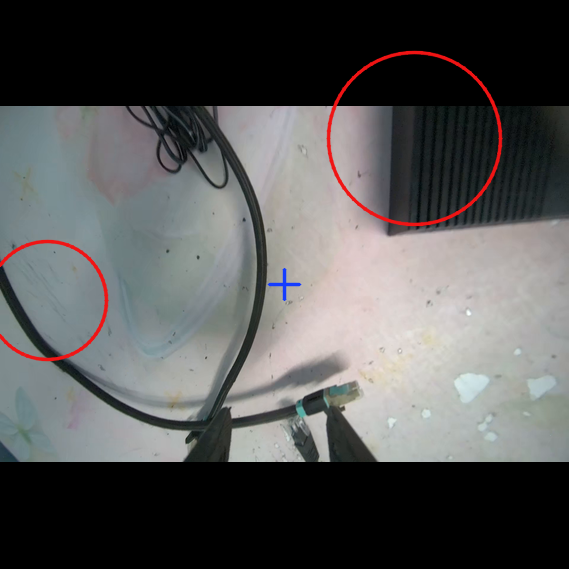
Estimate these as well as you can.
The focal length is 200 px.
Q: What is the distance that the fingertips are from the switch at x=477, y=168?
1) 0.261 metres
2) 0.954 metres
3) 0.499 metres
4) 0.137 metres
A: 4) 0.137 metres
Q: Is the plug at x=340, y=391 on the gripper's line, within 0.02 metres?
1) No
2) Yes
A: 1) No
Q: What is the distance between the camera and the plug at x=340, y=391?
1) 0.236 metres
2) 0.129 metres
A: 2) 0.129 metres
